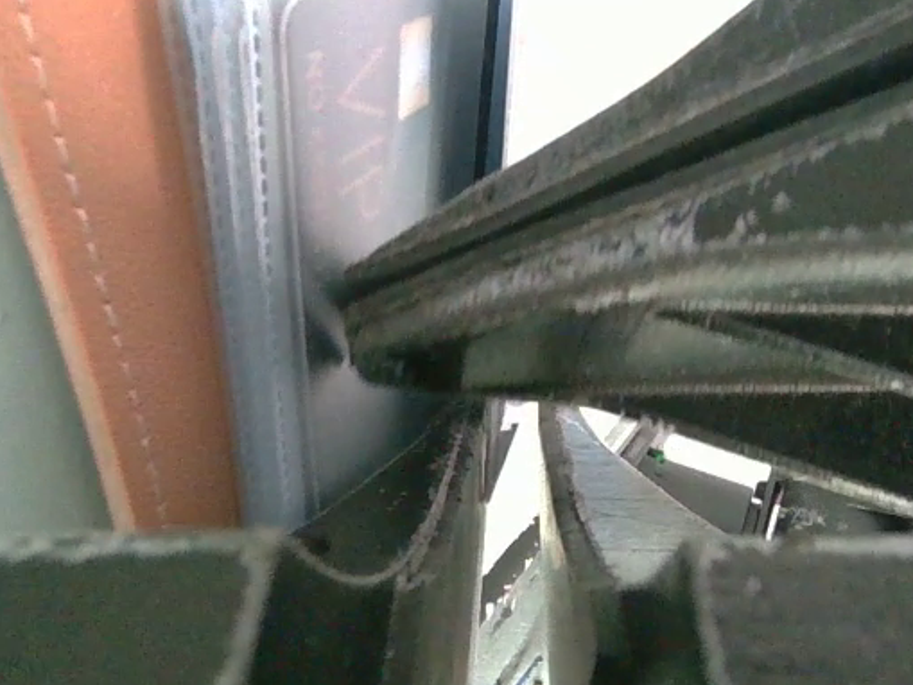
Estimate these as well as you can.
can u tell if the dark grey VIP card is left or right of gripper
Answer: Left
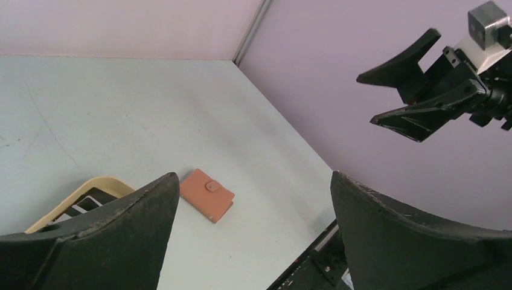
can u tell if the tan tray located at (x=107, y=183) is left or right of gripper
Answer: Left
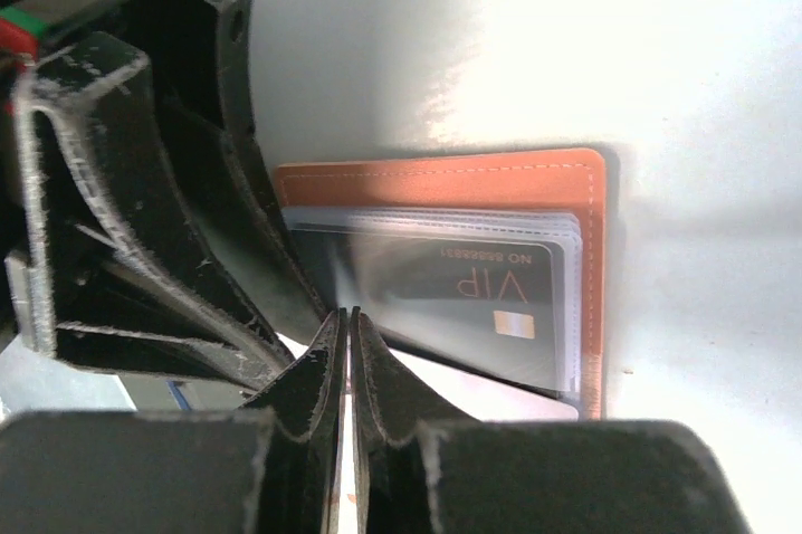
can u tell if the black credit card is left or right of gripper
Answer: Right
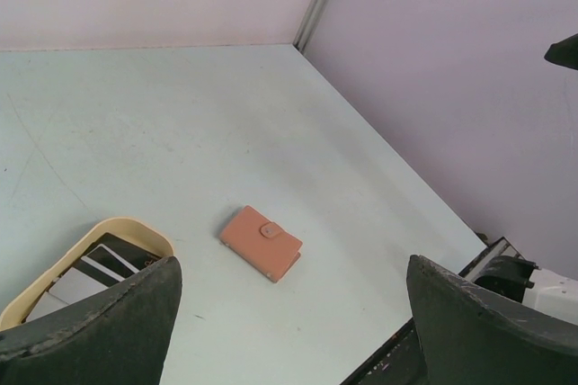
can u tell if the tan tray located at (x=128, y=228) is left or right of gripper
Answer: Left
